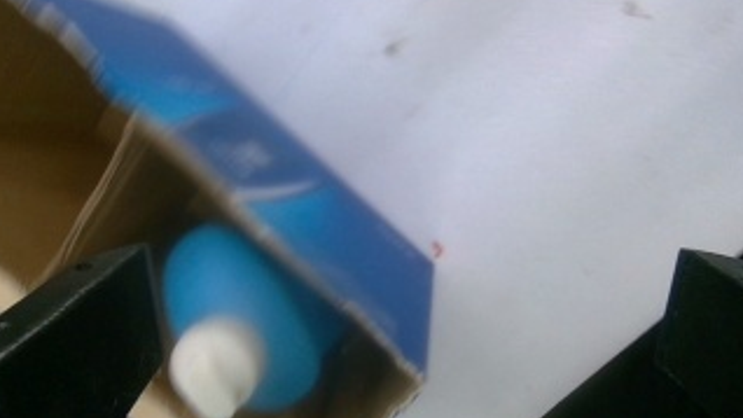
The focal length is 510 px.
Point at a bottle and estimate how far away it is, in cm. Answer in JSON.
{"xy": [255, 328], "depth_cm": 19.1}
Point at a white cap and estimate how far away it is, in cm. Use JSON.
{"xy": [218, 353], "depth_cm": 17.6}
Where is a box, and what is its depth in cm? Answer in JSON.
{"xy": [66, 138], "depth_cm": 34.0}
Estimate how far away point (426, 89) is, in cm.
33.0
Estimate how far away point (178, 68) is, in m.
0.264
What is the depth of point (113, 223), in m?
0.230
